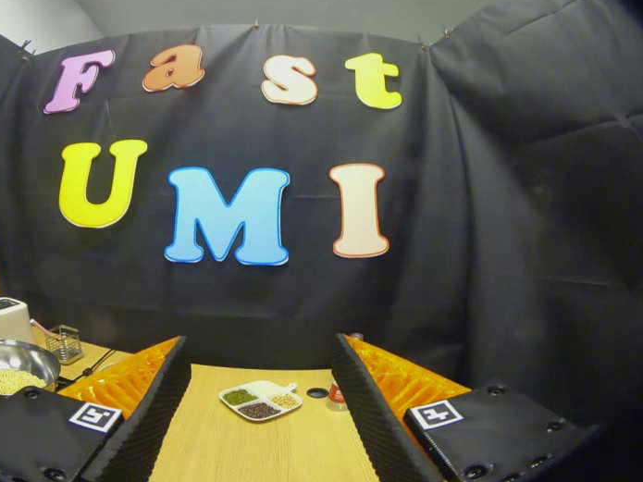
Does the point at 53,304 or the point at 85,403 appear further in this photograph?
the point at 53,304

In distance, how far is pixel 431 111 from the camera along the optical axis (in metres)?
0.895

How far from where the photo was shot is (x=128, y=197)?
0.724 meters

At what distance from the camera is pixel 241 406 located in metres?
0.540

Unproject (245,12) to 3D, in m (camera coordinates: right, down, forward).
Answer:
(-0.470, -1.986, 1.578)

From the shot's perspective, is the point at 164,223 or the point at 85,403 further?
the point at 164,223

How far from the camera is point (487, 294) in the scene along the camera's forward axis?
0.693 metres

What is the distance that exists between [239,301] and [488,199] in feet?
2.523

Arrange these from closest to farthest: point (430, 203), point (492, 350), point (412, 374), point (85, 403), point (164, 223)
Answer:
point (85, 403), point (412, 374), point (492, 350), point (164, 223), point (430, 203)

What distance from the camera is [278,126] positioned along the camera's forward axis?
0.820 metres

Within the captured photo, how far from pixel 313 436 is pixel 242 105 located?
1001mm

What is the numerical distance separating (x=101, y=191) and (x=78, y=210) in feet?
0.352

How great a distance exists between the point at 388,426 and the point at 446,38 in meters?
1.302

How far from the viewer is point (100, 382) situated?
0.076 metres

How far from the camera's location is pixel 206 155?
77.6cm

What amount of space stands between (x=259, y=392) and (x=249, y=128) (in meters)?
0.821

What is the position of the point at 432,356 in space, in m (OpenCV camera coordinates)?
(0.347, 0.392, 0.789)

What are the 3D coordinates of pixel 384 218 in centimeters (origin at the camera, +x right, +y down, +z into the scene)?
(18.9, -7.1, 86.8)

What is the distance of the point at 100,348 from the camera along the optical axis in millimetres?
650

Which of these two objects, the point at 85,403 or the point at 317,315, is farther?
the point at 317,315

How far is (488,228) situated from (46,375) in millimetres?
1087

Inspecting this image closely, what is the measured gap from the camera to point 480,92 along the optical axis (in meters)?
0.724

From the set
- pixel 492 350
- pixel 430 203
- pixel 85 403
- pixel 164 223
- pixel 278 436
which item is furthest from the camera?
pixel 430 203
